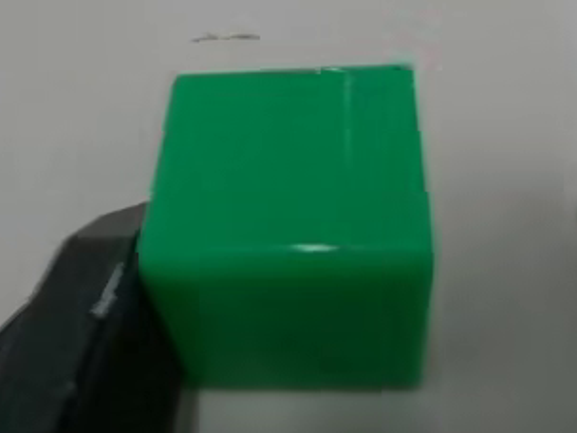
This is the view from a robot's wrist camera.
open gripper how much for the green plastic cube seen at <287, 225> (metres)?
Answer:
0.029
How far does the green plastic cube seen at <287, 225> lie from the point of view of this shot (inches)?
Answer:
2.9
